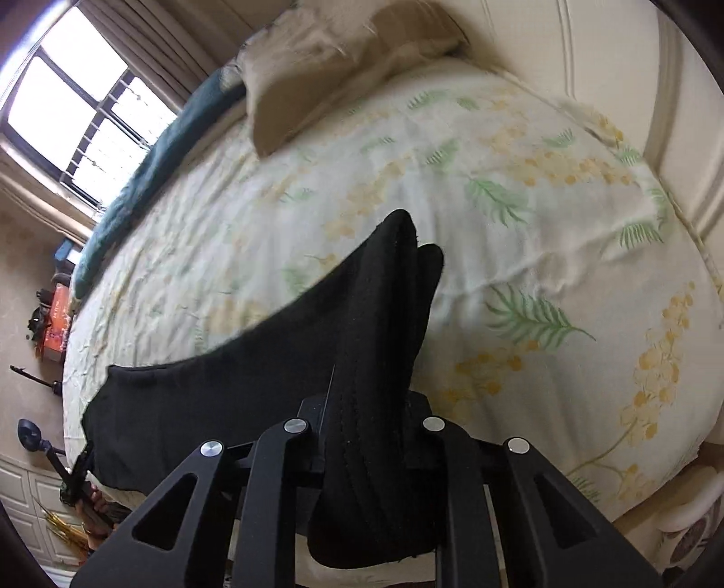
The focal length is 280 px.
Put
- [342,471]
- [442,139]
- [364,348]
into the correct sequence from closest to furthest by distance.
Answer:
[342,471] < [364,348] < [442,139]

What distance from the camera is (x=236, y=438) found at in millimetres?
191

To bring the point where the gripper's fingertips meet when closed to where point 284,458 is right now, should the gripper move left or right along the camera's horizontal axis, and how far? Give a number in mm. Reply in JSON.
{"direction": "left", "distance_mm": 23}

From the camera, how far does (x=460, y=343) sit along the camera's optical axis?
145 millimetres

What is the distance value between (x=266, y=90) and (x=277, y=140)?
0.276 ft

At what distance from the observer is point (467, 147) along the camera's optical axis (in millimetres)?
191

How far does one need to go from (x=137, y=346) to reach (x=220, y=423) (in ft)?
0.993

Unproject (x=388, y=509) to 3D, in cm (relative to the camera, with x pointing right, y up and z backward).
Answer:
(0.6, -5.2, -5.6)

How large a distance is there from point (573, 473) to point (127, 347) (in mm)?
624

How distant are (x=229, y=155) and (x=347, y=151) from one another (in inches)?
13.10

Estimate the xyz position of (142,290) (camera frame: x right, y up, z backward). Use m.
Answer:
(-0.446, 0.028, -0.425)

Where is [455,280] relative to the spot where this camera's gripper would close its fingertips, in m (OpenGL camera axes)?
(0.052, 0.050, -0.030)

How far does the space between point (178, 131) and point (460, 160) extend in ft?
2.562

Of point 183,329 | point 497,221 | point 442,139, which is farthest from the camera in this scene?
point 183,329

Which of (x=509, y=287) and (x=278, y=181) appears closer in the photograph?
(x=509, y=287)

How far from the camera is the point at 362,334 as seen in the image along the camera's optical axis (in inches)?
3.83

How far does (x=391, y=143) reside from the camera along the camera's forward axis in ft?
0.771

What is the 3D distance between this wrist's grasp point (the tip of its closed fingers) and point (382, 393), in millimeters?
48

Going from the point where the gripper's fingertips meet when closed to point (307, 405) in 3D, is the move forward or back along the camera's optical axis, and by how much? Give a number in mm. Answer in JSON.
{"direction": "back", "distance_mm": 35}

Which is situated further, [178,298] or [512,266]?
[178,298]

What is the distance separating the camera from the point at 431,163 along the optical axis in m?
0.201

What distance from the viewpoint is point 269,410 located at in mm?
185

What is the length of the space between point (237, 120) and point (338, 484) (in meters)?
0.756

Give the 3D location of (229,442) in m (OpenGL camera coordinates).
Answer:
(-0.114, -0.116, -0.192)

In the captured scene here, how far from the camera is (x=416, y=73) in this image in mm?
269

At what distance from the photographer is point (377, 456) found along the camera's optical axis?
67 millimetres

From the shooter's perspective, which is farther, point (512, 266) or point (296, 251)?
point (296, 251)
